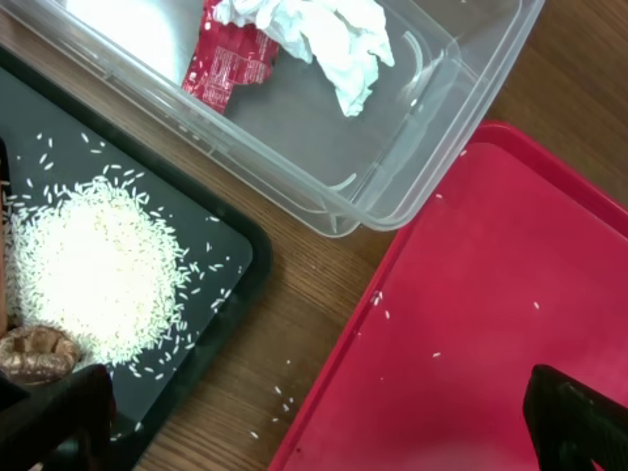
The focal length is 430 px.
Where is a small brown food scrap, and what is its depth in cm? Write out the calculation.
Position in the image: (35, 355)
Edge pixels: (36, 326), (36, 383)
Apparent size = 383 − 326 = 57 px
Actual size ≈ 3.5 cm
Distance from the camera = focal length × actual size ÷ apparent size = 430 × 3.5 ÷ 57 = 26.4 cm
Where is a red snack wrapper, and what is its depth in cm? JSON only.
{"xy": [236, 51], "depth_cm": 28.4}
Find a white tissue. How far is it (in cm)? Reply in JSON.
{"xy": [331, 30], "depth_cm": 29.1}
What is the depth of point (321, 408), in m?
0.318
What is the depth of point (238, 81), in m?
0.284
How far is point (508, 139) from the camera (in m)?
0.345
